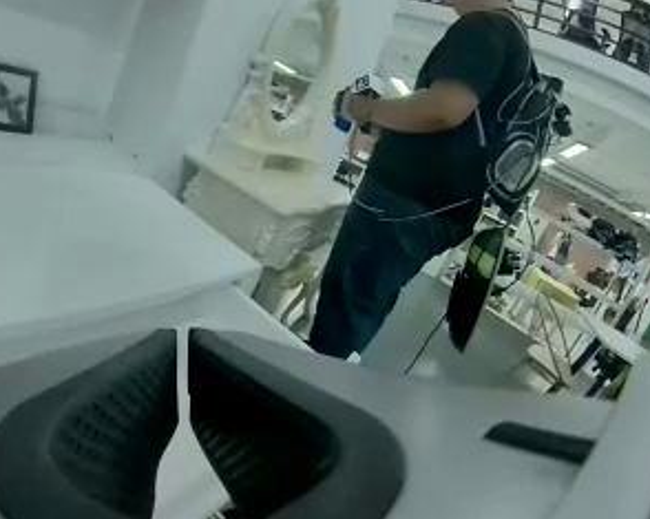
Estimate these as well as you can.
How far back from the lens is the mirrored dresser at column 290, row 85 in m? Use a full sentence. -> The picture puts the mirrored dresser at column 290, row 85 at a depth of 1.595m.
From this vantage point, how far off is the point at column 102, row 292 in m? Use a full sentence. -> The point at column 102, row 292 is at a depth of 0.332m.
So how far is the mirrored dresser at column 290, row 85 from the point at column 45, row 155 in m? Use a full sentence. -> Between the mirrored dresser at column 290, row 85 and the point at column 45, row 155, the distance is 1.364m.
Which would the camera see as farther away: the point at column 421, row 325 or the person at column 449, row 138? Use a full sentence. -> Of the two, the point at column 421, row 325 and the person at column 449, row 138, the farther is the point at column 421, row 325.
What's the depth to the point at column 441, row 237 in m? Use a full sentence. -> From where the picture was taken, the point at column 441, row 237 is about 0.997m away.
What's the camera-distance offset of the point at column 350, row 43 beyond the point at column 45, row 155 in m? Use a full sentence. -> The camera's distance to the point at column 350, row 43 is greater than its distance to the point at column 45, row 155 by 1.347m.
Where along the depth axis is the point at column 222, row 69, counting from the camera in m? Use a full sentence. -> From where the picture was taken, the point at column 222, row 69 is about 1.048m away.
